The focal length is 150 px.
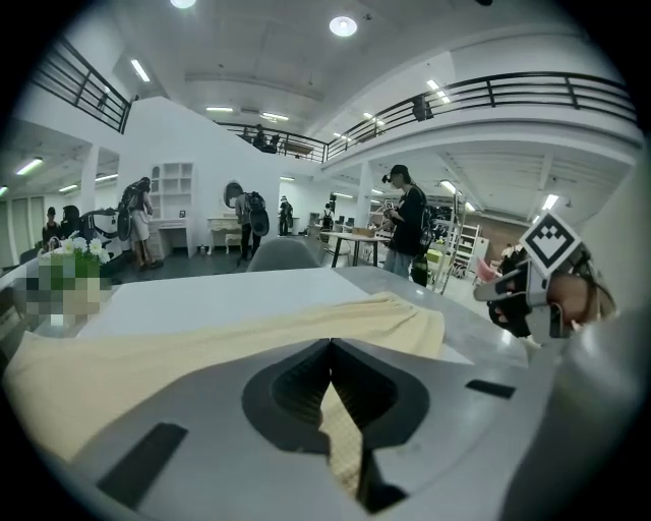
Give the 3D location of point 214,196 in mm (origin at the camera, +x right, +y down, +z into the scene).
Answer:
(-2477, -1401, 2744)

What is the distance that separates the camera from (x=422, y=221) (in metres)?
1.29

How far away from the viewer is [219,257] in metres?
2.64

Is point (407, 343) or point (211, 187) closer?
point (407, 343)

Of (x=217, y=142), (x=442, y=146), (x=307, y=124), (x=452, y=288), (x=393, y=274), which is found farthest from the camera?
(x=307, y=124)

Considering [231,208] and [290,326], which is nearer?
[290,326]

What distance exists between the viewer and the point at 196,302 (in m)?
0.28

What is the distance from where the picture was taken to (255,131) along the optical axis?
13.017 feet

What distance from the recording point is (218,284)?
1.247 feet

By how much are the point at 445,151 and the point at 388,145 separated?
1.15 metres

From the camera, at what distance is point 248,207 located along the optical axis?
2.22 meters

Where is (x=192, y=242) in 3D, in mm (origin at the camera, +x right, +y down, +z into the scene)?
(-2832, -390, 2591)

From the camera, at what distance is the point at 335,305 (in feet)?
1.10

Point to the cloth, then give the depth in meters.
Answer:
(204, 341), 0.194 meters

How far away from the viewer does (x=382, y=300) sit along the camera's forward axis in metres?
0.36

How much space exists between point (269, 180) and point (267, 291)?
375.1 cm

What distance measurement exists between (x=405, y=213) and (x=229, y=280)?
1.48 meters

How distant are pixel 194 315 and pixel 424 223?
1.65m
